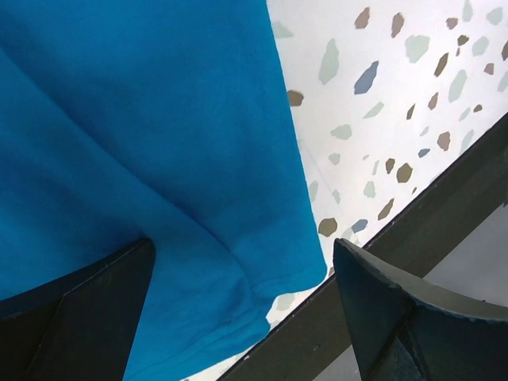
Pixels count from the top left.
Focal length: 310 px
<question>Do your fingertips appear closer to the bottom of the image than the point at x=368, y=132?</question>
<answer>yes</answer>
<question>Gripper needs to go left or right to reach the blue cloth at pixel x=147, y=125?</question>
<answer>left</answer>
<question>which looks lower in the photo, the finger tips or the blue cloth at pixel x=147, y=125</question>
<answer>the finger tips</answer>
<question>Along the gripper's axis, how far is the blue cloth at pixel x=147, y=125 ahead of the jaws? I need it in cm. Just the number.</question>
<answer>2.0</answer>
